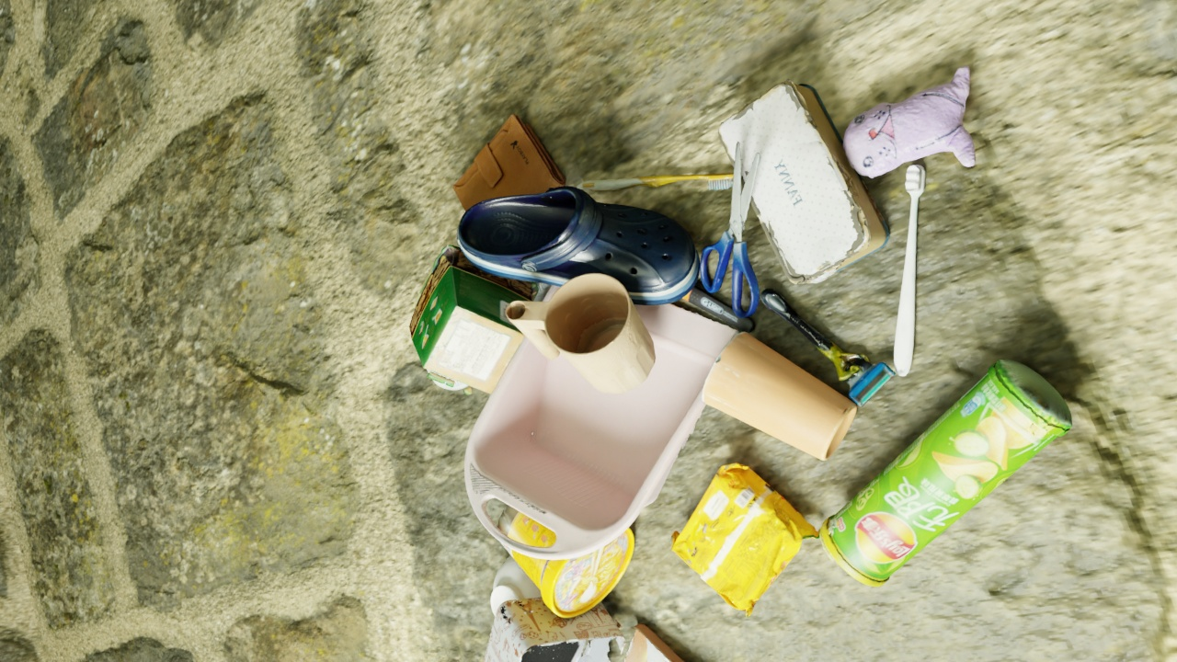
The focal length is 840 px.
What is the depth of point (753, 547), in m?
0.802
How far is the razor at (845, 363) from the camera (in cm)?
76.9
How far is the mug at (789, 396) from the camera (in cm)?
77.2
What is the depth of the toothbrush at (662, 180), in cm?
86.7
